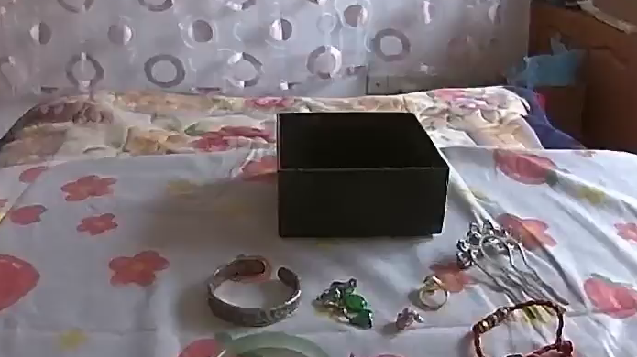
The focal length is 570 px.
Compared with 0.2 m, is the open black box near (361, 175) wider? (Y/N)
N.

Considering only the image's vertical axis, to reach the open black box near (361, 175), which way does the green pendant need to move?
up

